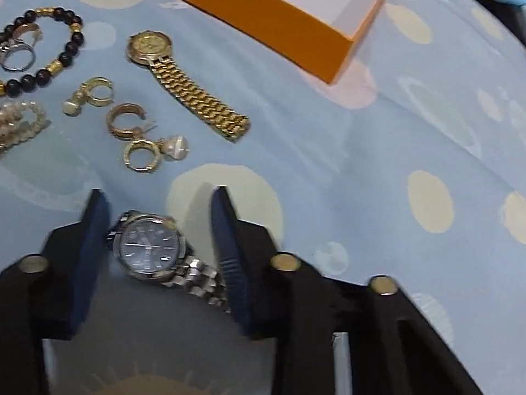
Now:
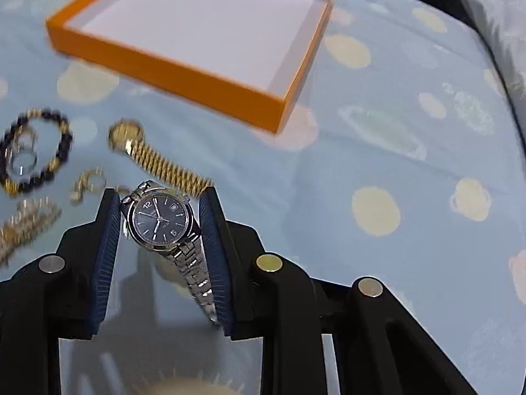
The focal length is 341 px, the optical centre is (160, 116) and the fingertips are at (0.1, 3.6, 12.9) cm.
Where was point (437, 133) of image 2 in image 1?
[493, 135]
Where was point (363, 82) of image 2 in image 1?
[424, 59]
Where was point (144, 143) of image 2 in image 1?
[170, 61]
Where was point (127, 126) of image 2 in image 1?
[153, 38]
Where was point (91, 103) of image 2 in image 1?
[114, 10]
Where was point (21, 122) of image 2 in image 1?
[27, 19]
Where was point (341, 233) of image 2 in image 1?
[394, 218]
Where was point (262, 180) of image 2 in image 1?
[309, 132]
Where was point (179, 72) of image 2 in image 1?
out of view
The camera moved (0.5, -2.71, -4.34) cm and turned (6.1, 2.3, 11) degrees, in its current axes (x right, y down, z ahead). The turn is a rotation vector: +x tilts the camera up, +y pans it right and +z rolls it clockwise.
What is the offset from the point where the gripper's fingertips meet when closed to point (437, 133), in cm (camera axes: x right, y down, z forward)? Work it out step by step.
Match in image 1: (493, 135)
Lens distortion: too large to triangulate
Depth ≈ 19.7 cm
Right of the camera ≈ 21.3 cm
Down from the camera ≈ 1.3 cm
Offset = (right, down, depth) - fingertips = (21.3, 1.3, 19.7) - (0.1, 3.6, 12.9) = (21.2, -2.3, 6.8) cm
Between the fingers? no
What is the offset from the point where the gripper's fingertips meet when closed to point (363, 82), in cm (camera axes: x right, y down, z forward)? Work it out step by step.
Match in image 1: (424, 59)
Lens distortion: too large to triangulate
Depth ≈ 24.0 cm
Right of the camera ≈ 16.5 cm
Down from the camera ≈ -2.8 cm
Offset = (right, down, depth) - fingertips = (16.5, -2.8, 24.0) - (0.1, 3.6, 12.9) = (16.4, -6.4, 11.1) cm
Between the fingers? no
